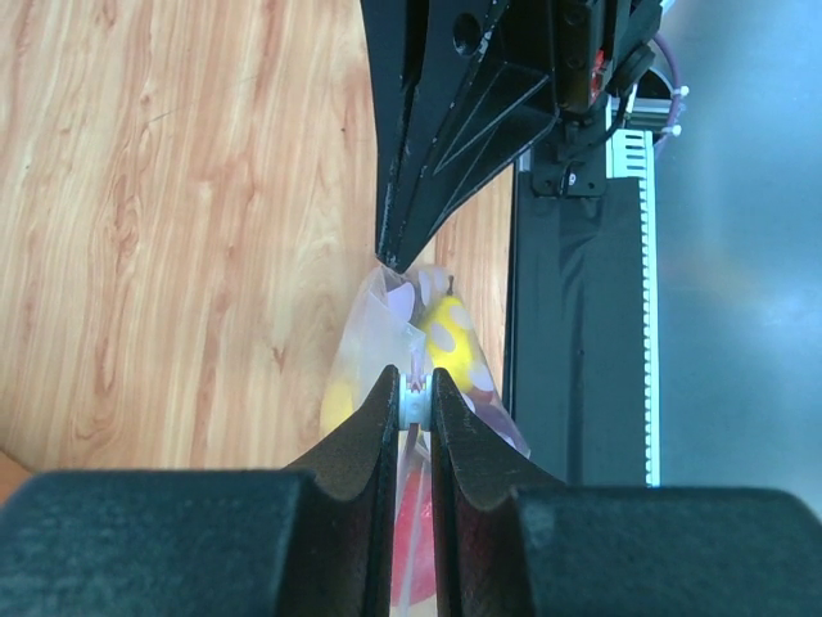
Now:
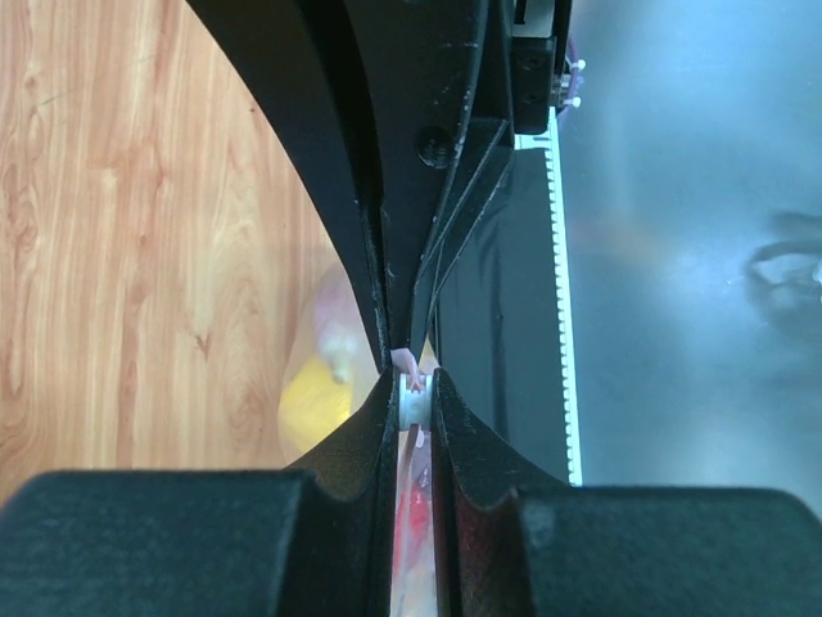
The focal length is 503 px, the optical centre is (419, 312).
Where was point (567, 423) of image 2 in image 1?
[647, 471]
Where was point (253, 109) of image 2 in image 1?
[344, 129]
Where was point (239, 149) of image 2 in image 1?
[328, 167]
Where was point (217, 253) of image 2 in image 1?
[299, 268]
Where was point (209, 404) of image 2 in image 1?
[281, 416]
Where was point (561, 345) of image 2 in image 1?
[646, 386]
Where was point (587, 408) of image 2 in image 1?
[671, 458]
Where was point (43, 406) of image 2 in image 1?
[128, 404]
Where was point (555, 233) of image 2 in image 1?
[645, 267]
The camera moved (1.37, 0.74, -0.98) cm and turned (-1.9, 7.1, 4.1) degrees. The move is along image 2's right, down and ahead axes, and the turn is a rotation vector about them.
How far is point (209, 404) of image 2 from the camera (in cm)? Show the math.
Match in image 1: (281, 416)
Lens distortion: small
Without the rotation = (281, 416) rotated by (1.9, -7.1, -4.1) degrees = (220, 415)
Shift in x = 220 - 209 = 11 px
Pixels from centre = 220 - 419 = -199 px
Depth = (focal length * move right - pixels from centre * move ahead) / shift = (503 * 1.37 - (-199) * (-0.98)) / 11 = (689.11 - 195.02) / 11 = 494.09 / 11 = 44.9 cm
